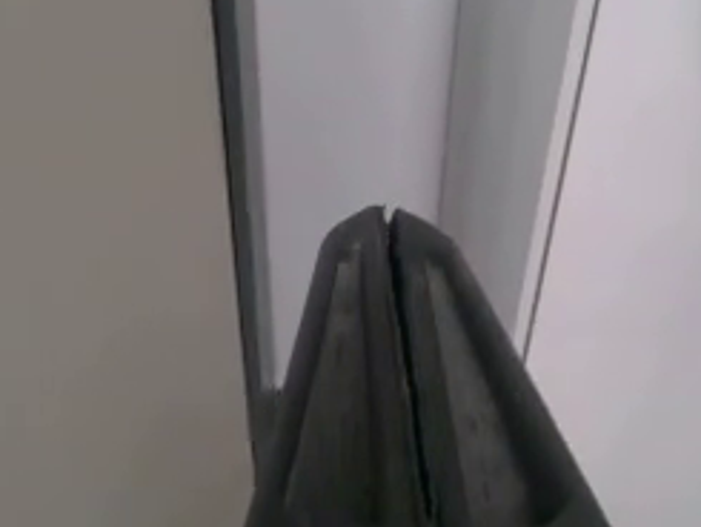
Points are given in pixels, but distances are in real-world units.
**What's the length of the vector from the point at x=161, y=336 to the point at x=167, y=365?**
Roughly 2.6 cm in a straight line.

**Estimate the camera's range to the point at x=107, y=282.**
I'd say 55.9 cm.

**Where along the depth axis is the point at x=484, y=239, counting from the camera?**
67.9 cm or so.

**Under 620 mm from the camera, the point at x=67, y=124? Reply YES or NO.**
YES

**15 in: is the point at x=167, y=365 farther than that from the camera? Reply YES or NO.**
YES

